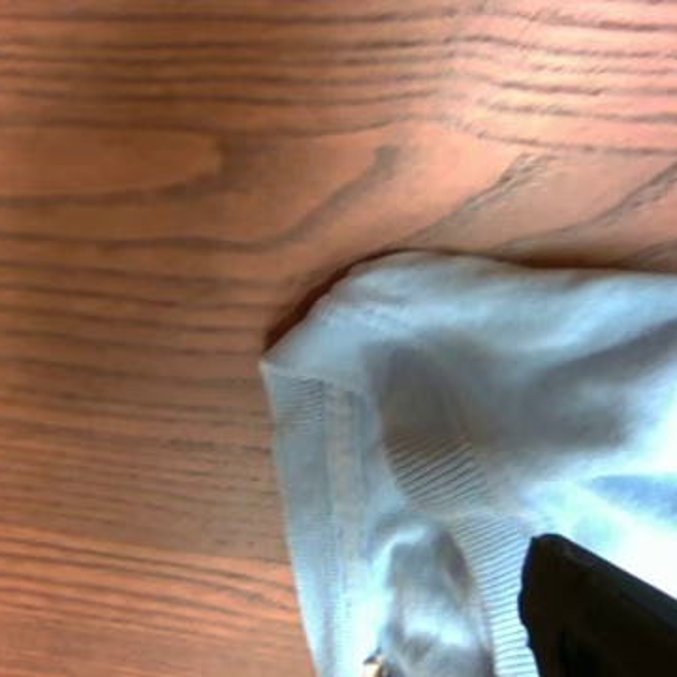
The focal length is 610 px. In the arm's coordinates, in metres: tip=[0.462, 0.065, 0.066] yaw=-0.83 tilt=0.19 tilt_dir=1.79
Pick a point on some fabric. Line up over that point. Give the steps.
Fabric: at (516, 403)
Where the gripper would land: (289, 377)
Error right in the picture ~ 0.056 m
Error up in the picture ~ -0.001 m
Picture right, in the arm's axes = (cos(yaw), sin(yaw)) = (cos(-0.83), sin(-0.83)) = (0.675, -0.738)
Picture up, in the arm's axes = (-sin(yaw), cos(yaw)) = (0.738, 0.675)
Move = error right * picture right + error up * picture up = 0.056 * (0.675, -0.738) + (-0.001) * (0.738, 0.675) = (0.037, -0.042) m
Target = tip + move = (0.462, 0.065) + (0.037, -0.042) = (0.499, 0.023) m
Length of the move = sqrt(0.037**2 + (-0.042)**2) = 0.056 m
Lined up before the move (within 0.02 m)? 0.056 >= 0.02, so no
